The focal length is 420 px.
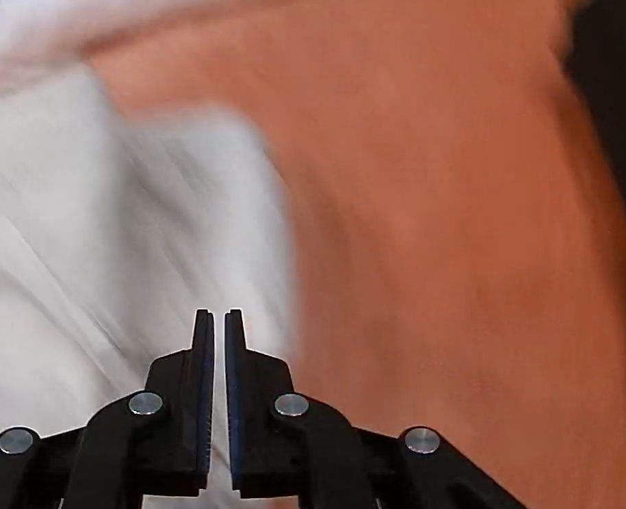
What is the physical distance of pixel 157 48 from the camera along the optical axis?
2.101ft

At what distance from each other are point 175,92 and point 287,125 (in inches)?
8.17

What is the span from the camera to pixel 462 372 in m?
0.23

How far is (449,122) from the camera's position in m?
0.36

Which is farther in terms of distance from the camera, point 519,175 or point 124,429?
point 519,175

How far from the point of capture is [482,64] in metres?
0.41

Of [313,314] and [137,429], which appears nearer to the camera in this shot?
[137,429]

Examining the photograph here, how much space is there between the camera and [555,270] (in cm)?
24.9

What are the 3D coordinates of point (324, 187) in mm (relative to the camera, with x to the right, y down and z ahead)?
(10, -55, 343)

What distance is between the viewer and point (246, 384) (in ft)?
0.29

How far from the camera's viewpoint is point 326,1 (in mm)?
620

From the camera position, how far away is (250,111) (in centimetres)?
44.0

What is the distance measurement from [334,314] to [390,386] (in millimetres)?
61

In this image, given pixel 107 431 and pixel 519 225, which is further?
pixel 519 225

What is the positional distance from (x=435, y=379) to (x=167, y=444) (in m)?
0.19

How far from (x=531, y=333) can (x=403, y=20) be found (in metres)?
0.47

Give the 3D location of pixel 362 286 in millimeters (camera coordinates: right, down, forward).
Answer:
(33, 21, 276)

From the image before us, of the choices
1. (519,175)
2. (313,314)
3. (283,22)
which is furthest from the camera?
(283,22)

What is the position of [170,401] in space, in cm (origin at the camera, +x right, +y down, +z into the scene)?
(-2.8, 3.1, 7.9)

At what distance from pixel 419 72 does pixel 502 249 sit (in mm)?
249

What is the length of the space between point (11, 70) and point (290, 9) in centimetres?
70.6

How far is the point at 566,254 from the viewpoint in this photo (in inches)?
10.05

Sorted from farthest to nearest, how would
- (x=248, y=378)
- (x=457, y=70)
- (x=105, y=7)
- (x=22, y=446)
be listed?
(x=105, y=7) → (x=457, y=70) → (x=248, y=378) → (x=22, y=446)
